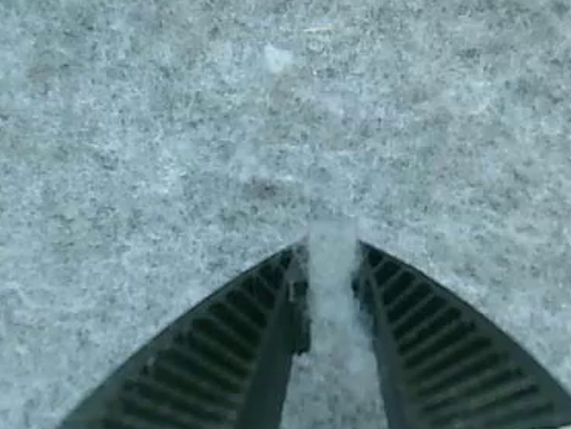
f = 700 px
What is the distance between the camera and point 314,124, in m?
~0.136 meters
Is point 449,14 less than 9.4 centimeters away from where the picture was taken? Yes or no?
No
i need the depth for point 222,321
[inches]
~4.4 inches
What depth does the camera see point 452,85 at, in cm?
~12.8 centimeters
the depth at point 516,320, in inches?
~5.0 inches
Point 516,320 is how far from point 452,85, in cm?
~4.5 centimeters
